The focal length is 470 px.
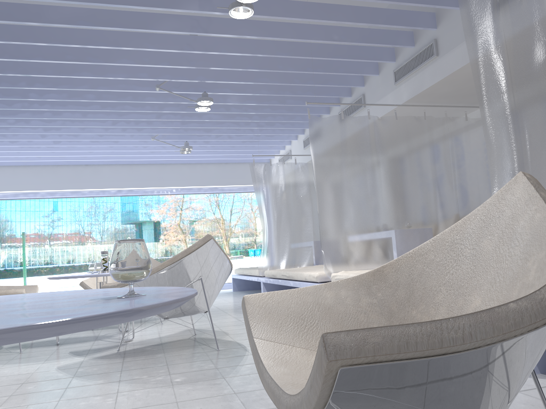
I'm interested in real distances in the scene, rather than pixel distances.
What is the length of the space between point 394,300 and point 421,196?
3.39 metres

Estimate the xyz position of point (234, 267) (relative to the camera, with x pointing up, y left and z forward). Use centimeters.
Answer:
(-144, 88, 1085)

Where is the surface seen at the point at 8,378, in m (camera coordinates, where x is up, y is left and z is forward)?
(-0.98, 1.49, 2.66)

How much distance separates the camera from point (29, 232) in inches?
386

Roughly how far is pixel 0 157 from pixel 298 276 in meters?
5.87

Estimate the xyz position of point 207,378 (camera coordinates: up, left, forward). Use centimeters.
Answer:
(-87, 33, 235)

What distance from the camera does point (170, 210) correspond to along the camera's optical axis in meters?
10.6

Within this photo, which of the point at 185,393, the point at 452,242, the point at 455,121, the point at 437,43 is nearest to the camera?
the point at 452,242

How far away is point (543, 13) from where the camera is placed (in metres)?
2.32

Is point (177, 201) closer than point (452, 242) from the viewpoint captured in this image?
No

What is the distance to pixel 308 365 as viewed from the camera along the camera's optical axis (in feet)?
3.96

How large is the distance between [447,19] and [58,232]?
8709 mm

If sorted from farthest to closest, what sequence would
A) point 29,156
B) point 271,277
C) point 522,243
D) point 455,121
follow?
point 29,156, point 271,277, point 455,121, point 522,243

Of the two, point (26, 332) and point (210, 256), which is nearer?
point (26, 332)

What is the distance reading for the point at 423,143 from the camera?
467 cm

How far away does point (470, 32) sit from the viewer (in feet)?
7.46

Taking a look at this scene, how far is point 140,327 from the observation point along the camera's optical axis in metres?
4.46

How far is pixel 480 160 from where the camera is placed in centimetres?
485

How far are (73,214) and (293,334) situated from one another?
9.73 meters

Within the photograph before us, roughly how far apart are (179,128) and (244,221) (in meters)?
4.42

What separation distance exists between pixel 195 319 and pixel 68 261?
6.23m

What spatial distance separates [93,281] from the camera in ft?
15.7

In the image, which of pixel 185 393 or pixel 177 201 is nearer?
pixel 185 393
